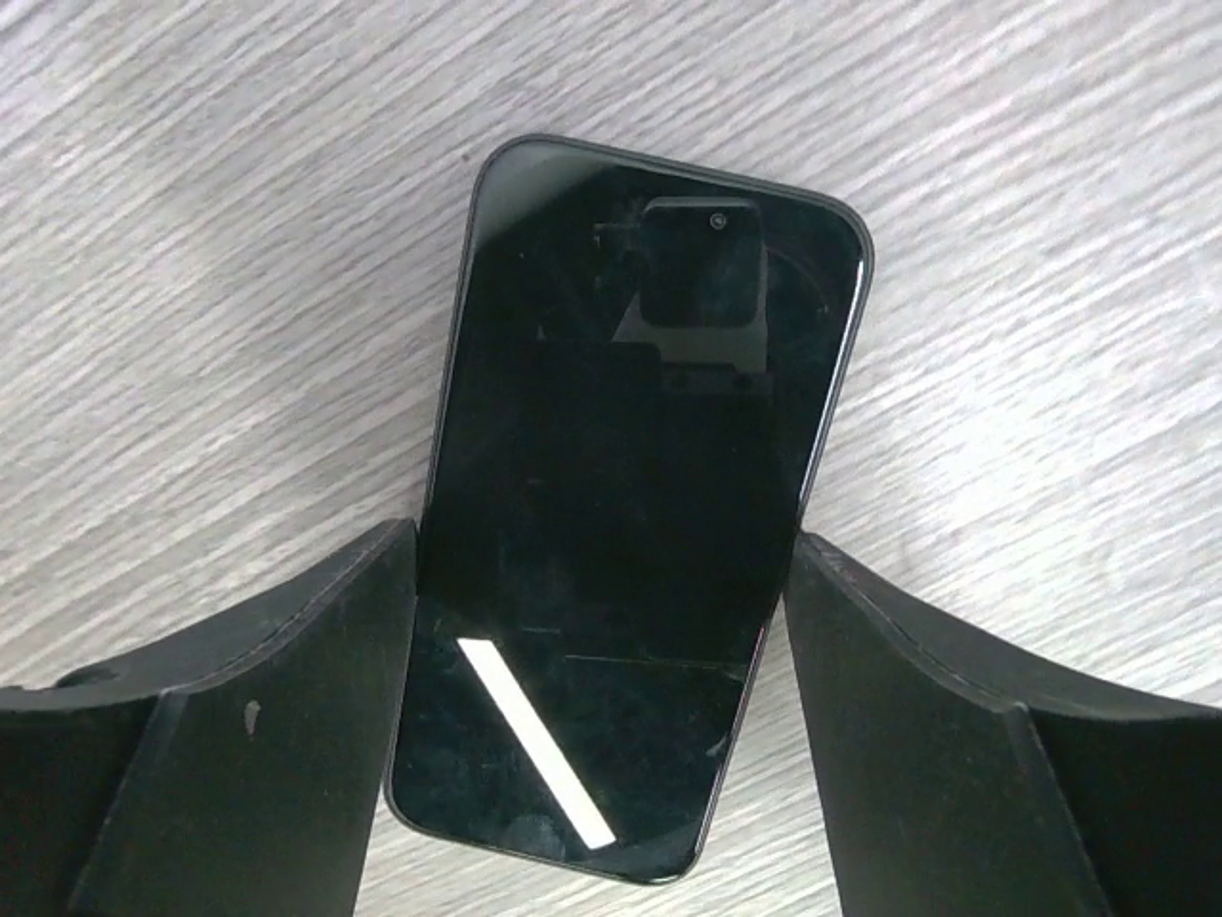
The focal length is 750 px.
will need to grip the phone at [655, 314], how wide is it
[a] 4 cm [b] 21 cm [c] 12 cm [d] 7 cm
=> [d] 7 cm
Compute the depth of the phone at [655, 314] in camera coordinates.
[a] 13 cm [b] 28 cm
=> [a] 13 cm
